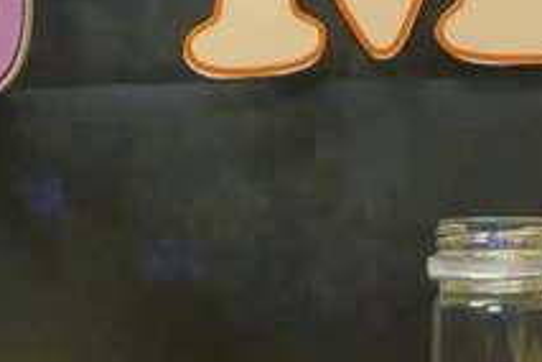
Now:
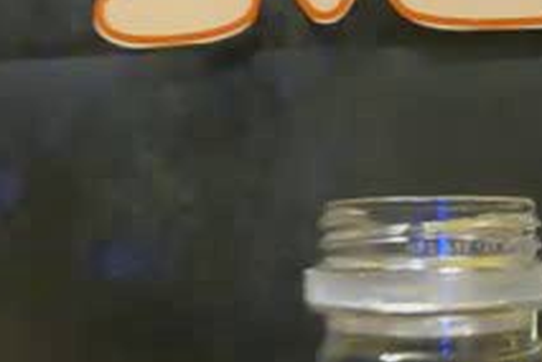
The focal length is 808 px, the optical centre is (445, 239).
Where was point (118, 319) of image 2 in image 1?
[201, 311]
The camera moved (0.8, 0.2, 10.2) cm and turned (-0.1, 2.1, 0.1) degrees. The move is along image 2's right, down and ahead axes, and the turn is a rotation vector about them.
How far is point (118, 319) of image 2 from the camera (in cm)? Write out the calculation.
Match in image 1: (201, 311)
Lens distortion: too large to triangulate
Depth ≈ 57.8 cm
